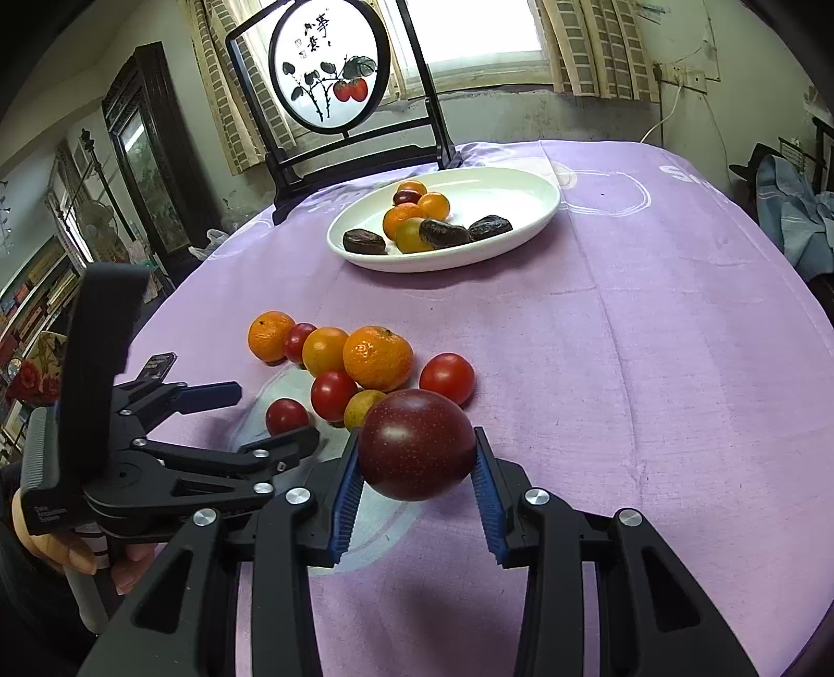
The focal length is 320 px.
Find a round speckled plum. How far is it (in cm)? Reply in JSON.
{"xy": [417, 443], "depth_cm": 9.6}
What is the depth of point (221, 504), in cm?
9.1
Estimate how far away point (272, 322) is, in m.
0.239
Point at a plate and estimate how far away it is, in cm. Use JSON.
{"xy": [527, 229], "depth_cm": 23.2}
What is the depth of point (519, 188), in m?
0.334
